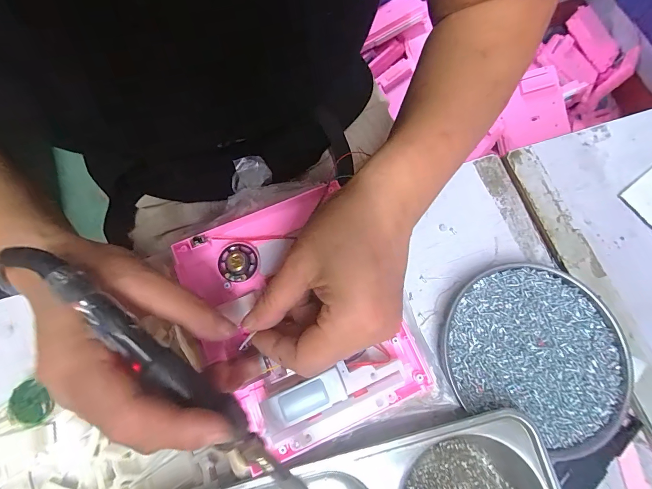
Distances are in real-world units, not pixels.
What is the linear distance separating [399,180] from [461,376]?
162 mm

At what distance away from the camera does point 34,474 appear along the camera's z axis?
24.6 cm

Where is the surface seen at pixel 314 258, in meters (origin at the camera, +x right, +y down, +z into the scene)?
(-0.006, 0.008, 0.189)

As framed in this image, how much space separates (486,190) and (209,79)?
33.5 centimetres

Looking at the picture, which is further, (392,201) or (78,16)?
(78,16)

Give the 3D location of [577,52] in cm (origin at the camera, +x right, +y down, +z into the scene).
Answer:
(65.7, -50.1, 90.1)

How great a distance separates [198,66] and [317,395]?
386 mm

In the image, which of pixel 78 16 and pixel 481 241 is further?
pixel 78 16

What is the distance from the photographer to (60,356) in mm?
151

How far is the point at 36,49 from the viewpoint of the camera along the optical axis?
0.342 meters

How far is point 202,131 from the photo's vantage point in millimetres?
429

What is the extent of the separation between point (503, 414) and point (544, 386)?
0.054 meters

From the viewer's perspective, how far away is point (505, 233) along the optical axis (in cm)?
31.1

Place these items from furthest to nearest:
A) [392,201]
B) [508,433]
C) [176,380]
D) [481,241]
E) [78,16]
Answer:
1. [78,16]
2. [481,241]
3. [508,433]
4. [392,201]
5. [176,380]

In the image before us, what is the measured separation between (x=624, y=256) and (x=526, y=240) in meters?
0.083

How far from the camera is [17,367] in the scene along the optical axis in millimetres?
267

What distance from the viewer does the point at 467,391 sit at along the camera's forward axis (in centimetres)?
25.8

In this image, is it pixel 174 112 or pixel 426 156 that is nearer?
pixel 426 156

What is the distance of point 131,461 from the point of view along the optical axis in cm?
24.6

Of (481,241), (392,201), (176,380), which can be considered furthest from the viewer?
(481,241)

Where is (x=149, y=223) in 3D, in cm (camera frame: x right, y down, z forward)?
(-18.9, -2.3, 37.2)

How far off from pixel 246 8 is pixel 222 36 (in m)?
0.041

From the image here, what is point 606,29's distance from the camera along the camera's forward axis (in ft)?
2.998
